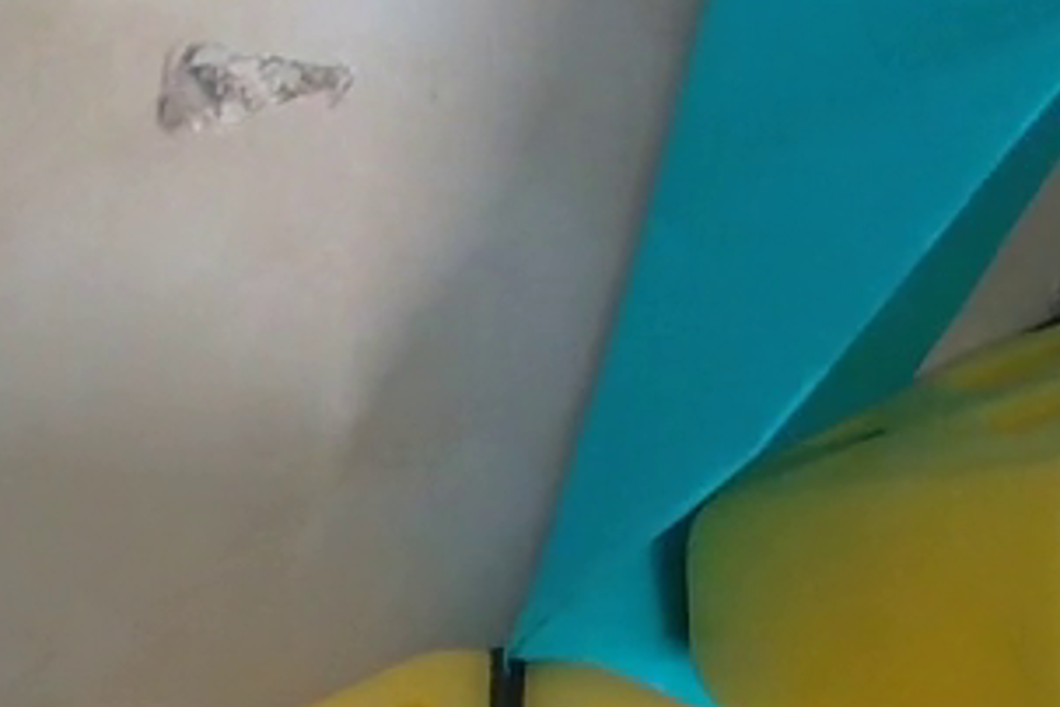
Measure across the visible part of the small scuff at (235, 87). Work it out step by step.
Physical span ≈ 1.2 cm
Edges: (162, 87), (348, 87)
Apparent span = 348 − 162 = 186 px
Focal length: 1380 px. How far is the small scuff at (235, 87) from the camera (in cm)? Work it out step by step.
Depth = focal length × physical span ÷ apparent span = 1380 × 1.2 ÷ 186 = 8.9 cm
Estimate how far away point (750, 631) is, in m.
0.096
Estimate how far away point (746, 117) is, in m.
0.098
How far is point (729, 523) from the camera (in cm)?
9.7
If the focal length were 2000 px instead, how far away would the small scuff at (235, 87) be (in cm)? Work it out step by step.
Depth = focal length × physical span ÷ apparent span = 2000 × 1.2 ÷ 186 = 12.9 cm
